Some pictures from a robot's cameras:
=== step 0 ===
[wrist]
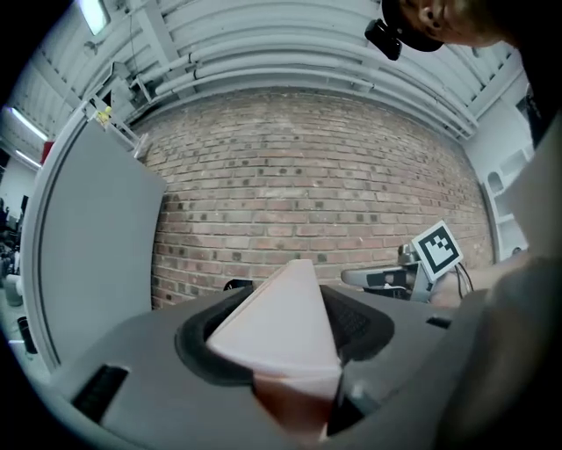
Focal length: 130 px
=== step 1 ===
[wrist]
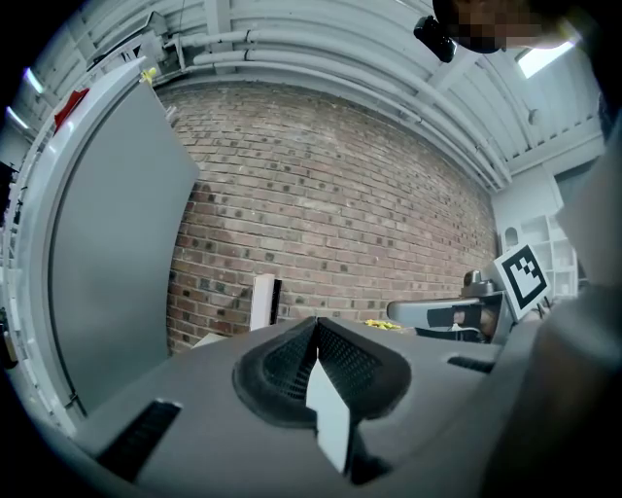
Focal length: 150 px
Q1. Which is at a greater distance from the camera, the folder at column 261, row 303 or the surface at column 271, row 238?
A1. The surface at column 271, row 238

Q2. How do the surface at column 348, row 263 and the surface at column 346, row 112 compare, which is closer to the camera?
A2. The surface at column 348, row 263

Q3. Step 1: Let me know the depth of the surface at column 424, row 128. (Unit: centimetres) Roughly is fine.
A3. Roughly 103 cm

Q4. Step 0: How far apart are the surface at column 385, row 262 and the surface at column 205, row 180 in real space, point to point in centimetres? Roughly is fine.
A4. Roughly 99 cm

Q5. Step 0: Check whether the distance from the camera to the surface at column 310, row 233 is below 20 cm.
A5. No

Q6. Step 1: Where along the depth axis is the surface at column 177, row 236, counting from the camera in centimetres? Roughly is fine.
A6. Roughly 56 cm

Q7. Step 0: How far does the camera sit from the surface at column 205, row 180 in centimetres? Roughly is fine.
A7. Roughly 63 cm

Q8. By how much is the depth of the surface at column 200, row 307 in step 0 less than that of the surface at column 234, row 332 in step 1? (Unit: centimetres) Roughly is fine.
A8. 50 cm

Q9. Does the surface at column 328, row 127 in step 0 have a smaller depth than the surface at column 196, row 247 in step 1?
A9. No

